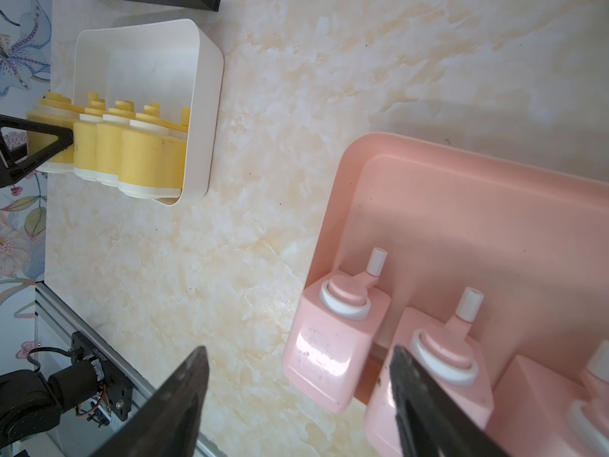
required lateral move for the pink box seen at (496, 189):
right
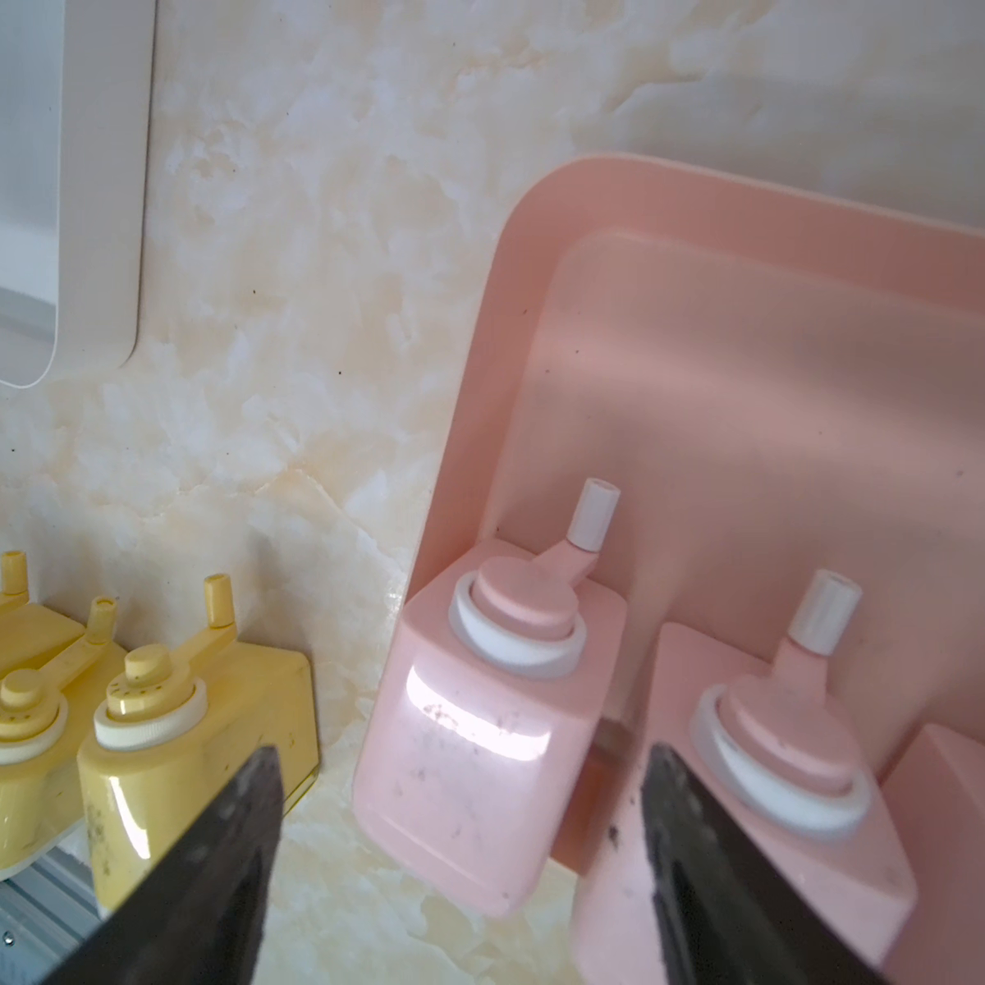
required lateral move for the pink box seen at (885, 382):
right
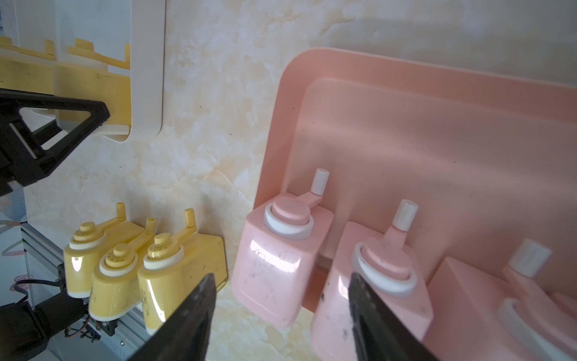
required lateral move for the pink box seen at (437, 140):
right
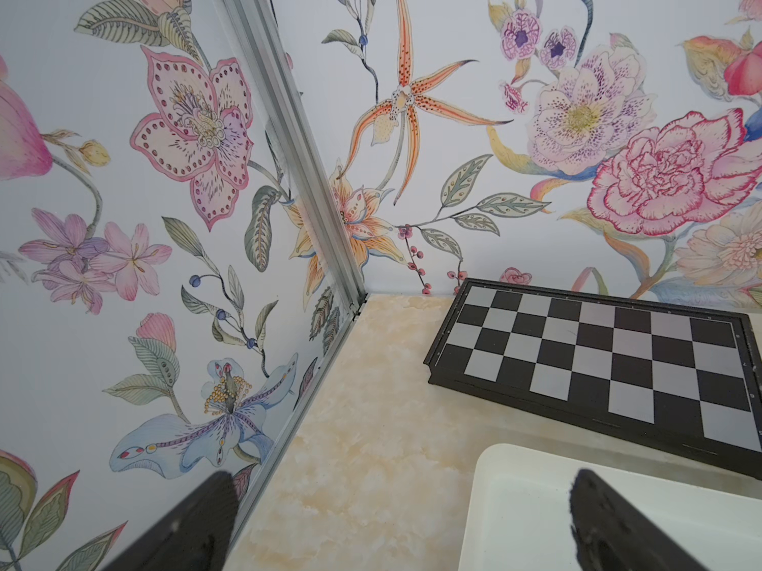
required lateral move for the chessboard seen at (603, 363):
right
